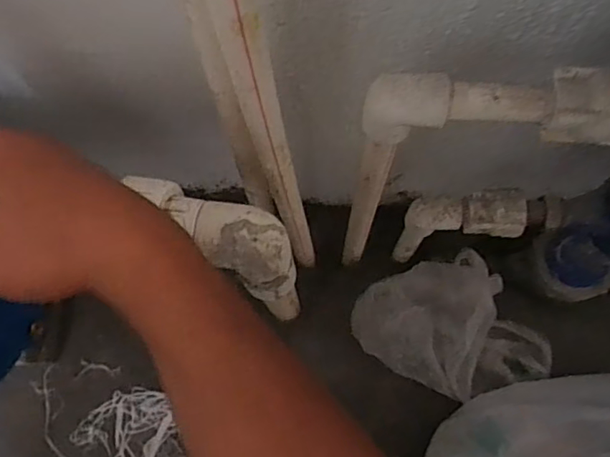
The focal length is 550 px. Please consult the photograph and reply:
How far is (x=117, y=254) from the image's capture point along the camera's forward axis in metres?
0.238

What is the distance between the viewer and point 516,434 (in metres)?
0.553

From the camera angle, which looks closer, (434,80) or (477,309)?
(434,80)

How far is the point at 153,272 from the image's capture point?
241mm

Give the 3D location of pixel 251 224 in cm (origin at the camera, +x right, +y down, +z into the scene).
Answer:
(-3.3, -0.2, 33.5)

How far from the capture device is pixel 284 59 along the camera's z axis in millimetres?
369

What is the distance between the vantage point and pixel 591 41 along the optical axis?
0.339m

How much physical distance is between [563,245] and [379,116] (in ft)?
1.183

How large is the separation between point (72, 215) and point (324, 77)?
21.5 cm

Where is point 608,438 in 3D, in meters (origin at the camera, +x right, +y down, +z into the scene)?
(0.282, 0.195, 0.501)

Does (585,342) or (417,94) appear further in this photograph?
(585,342)

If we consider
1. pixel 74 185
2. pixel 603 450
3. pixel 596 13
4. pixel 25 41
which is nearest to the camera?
pixel 74 185

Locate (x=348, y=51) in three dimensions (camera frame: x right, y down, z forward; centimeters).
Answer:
(2.9, -11.6, 36.0)

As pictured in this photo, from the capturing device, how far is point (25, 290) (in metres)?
0.241

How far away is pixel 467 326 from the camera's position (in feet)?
1.782

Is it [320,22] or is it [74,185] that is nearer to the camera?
[74,185]

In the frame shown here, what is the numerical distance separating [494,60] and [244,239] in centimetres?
20.5

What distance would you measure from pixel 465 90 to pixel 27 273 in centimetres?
22.4

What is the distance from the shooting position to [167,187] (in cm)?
34.7

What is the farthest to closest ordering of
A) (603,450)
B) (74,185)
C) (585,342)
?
1. (585,342)
2. (603,450)
3. (74,185)

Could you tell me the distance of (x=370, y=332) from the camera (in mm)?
575

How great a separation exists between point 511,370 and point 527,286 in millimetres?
106

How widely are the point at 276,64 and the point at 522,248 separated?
1.274 feet
